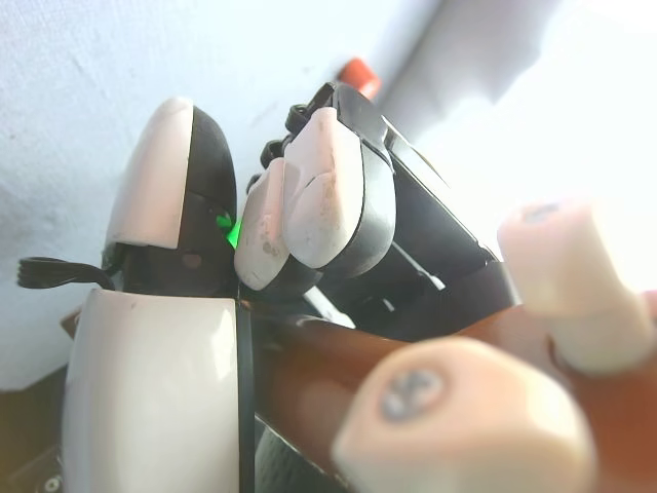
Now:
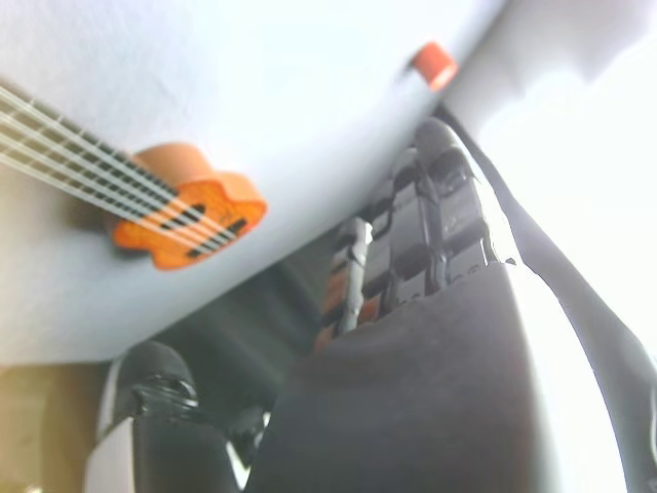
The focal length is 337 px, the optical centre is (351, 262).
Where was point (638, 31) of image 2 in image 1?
[530, 59]
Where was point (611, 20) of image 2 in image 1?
[509, 49]
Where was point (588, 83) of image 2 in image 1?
[494, 104]
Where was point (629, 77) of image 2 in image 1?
[526, 99]
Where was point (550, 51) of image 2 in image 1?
[462, 76]
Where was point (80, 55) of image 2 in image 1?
out of view
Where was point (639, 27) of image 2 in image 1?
[531, 55]
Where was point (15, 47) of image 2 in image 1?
out of view
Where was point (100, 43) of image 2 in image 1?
out of view
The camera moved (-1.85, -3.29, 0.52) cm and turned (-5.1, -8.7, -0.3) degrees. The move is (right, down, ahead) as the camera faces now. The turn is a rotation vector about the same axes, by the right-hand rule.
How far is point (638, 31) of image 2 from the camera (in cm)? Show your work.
Same point in image 1: (530, 59)
Lens distortion: too large to triangulate
Depth ≈ 28.7 cm
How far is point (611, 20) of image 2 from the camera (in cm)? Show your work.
Same point in image 1: (509, 49)
Lens distortion: too large to triangulate
Depth ≈ 29.7 cm
